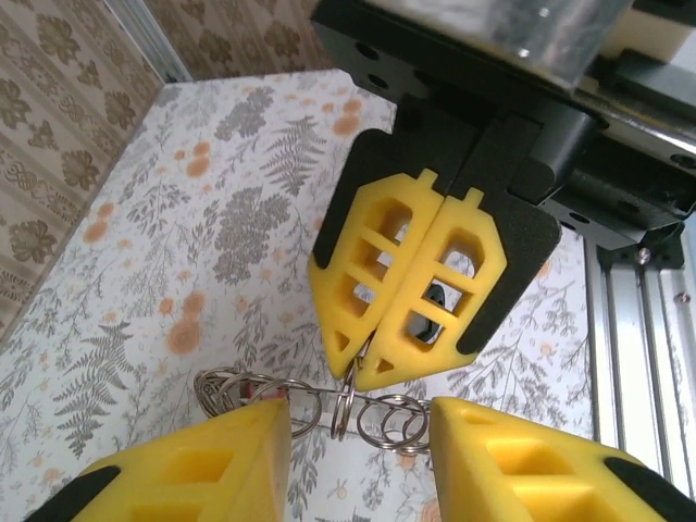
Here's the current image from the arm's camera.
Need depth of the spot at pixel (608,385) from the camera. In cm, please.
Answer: 36.8 cm.
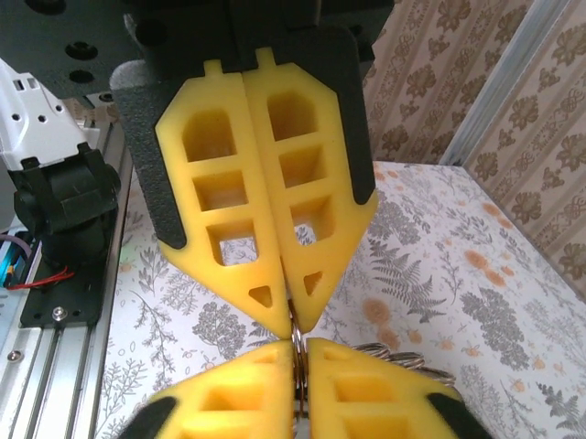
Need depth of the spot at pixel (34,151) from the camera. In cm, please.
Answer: 31.2 cm.
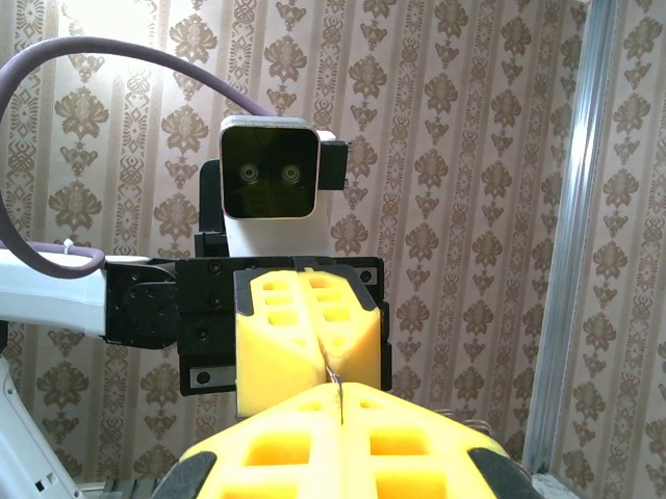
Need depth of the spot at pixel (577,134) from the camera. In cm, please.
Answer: 79.8 cm.
